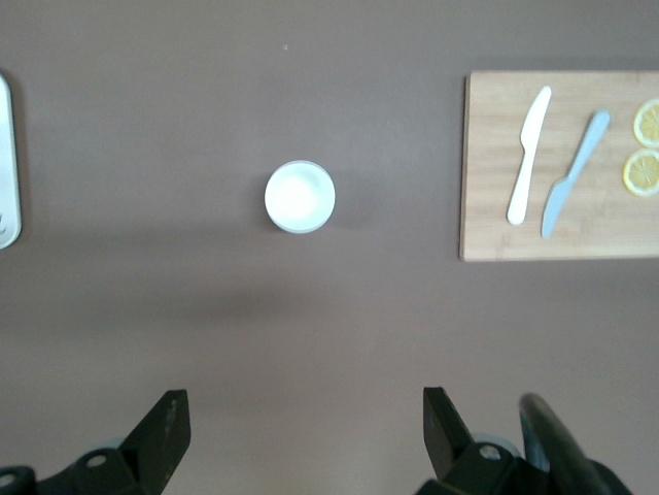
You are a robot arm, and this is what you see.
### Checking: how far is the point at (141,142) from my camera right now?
0.494m

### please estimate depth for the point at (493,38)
0.498m

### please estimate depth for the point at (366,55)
0.493m

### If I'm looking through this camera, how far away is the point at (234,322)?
0.536m

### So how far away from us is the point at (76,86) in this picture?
0.480m

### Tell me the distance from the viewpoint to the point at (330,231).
0.525m

